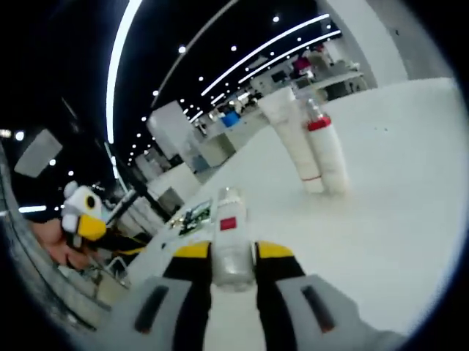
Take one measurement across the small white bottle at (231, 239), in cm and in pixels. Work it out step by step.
Physical size ~ 2.9 cm
Endpoints: (212, 240), (251, 238)
Size in pixels = sqrt((251 - 212)**2 + (240 - 238)**2) = 39 px
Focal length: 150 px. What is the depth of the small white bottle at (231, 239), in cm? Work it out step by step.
Depth = focal length * physical size / size in pixels = 150 * 2.9 / 39 = 11.2 cm
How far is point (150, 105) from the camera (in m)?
3.952
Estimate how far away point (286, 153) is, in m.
0.466
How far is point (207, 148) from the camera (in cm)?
377.7
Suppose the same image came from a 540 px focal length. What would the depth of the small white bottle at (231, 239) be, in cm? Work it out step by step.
Depth = focal length * physical size / size in pixels = 540 * 2.9 / 39 = 40.2 cm
